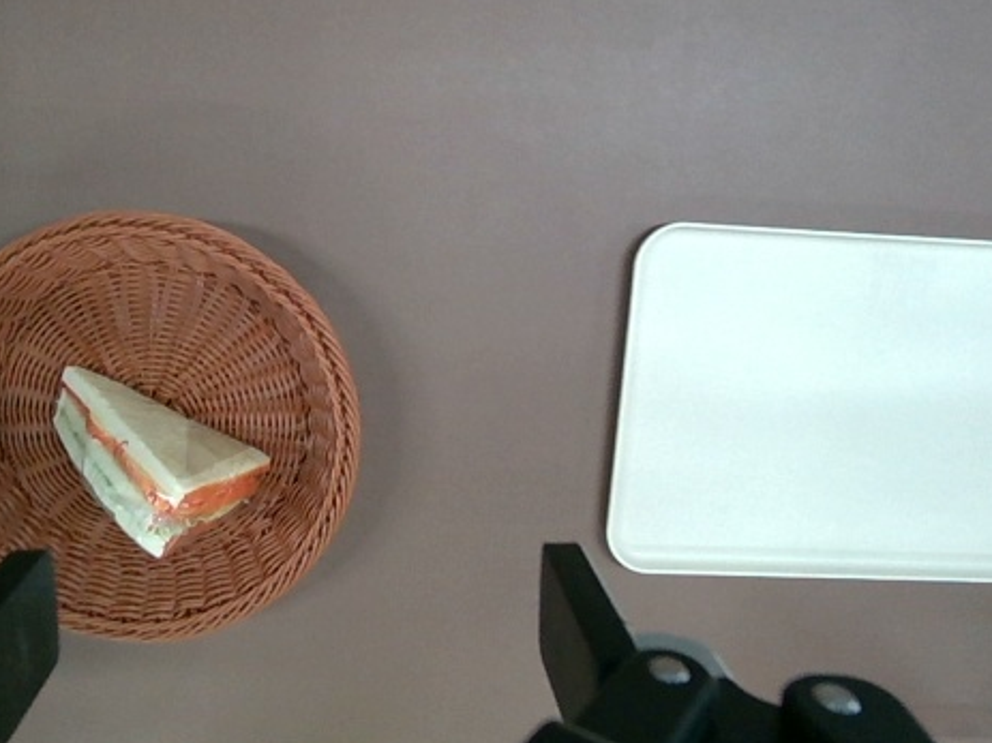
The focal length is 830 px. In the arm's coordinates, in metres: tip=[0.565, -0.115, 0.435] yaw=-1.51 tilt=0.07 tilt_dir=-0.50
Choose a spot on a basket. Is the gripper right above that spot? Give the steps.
Basket: at (151, 300)
Spot straight below the gripper: (363, 291)
Offset right in the picture ≈ -0.145 m
Offset up in the picture ≈ -0.002 m
Picture right, in the arm's axes = (cos(yaw), sin(yaw)) = (cos(-1.51), sin(-1.51)) = (0.061, -0.998)
Picture up, in the arm's axes = (-sin(yaw), cos(yaw)) = (0.998, 0.061)
Move = offset right × picture right + offset up × picture up = -0.145 × (0.061, -0.998) + (-0.002) × (0.998, 0.061) = (-0.011, 0.145) m
New position = tip + move = (0.565, -0.115) + (-0.011, 0.145) = (0.554, 0.030) m
Distance to move = √((-0.011)² + 0.145²) = 0.145 m
Lined up (within 0.02 m)? 0.145 ≥ 0.02, so no
